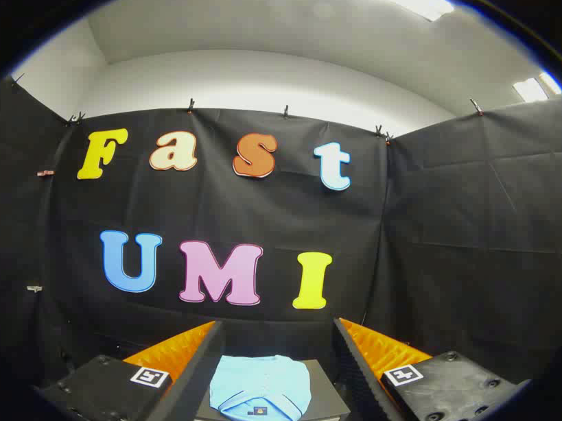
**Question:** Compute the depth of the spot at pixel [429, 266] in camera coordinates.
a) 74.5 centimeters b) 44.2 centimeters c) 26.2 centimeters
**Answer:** a)

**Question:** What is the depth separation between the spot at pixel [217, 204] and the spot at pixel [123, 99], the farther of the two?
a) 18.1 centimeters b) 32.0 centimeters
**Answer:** b)

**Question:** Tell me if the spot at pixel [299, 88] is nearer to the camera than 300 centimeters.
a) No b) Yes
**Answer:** b)

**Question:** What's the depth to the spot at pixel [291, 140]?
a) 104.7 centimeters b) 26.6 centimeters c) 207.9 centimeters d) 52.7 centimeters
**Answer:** a)

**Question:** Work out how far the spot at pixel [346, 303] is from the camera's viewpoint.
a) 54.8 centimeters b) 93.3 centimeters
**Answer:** b)

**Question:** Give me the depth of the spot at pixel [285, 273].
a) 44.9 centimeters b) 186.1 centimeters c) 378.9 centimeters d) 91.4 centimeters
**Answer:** d)

